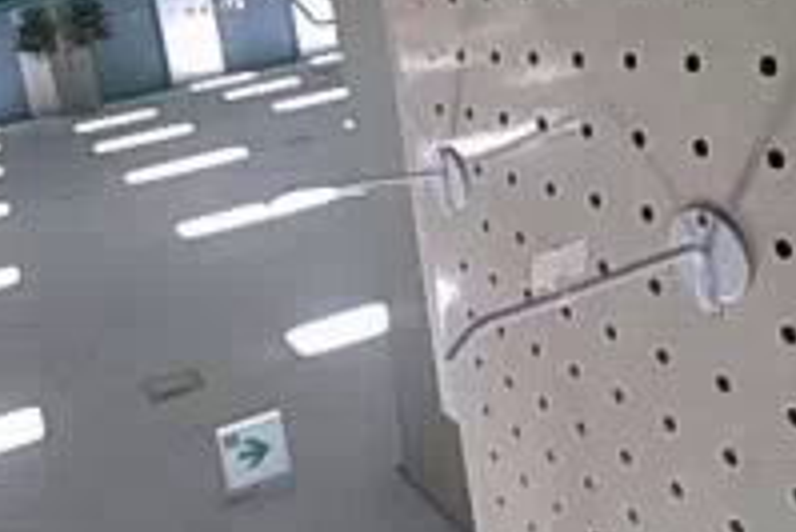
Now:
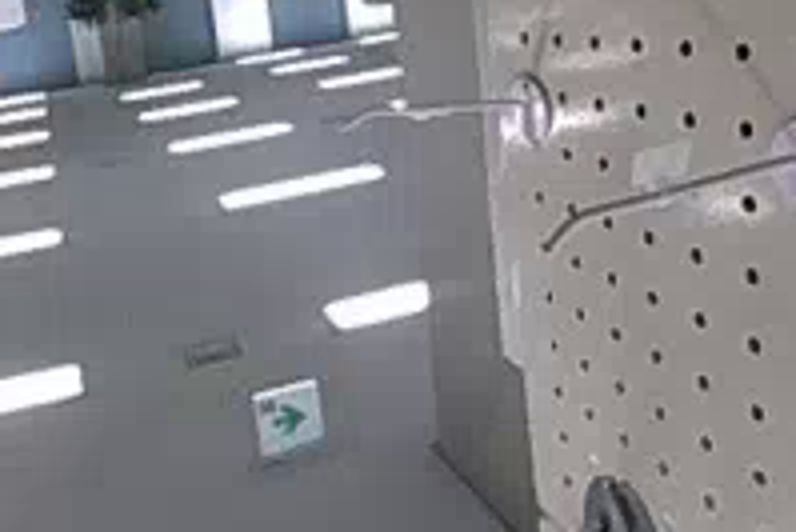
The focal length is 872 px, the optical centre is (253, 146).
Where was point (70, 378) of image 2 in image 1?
[31, 421]
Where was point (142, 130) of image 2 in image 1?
[98, 160]
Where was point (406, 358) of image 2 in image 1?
[368, 381]
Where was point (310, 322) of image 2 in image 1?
[272, 349]
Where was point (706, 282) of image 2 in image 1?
[620, 359]
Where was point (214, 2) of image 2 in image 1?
[164, 28]
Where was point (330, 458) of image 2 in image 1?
[296, 489]
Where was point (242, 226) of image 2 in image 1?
[201, 255]
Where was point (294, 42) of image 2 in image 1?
[245, 65]
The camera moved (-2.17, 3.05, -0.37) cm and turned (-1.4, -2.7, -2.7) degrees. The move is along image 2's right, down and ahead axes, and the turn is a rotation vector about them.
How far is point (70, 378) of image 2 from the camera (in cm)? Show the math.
In image 1: (31, 421)
Lens distortion: small
With the camera's turn undone = (31, 421) rotated by (1.4, 2.7, 2.7) degrees = (64, 385)
Parallax in y = 385 - 378 = 7 px, too small to triangulate
Depth ≈ 344.4 cm
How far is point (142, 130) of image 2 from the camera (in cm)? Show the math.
In image 1: (98, 160)
Lens distortion: small
With the camera's turn undone = (98, 160) rotated by (1.4, 2.7, 2.7) degrees = (140, 132)
Parallax in x = 140 - 142 = -2 px, too small to triangulate
Depth ≈ 594.7 cm
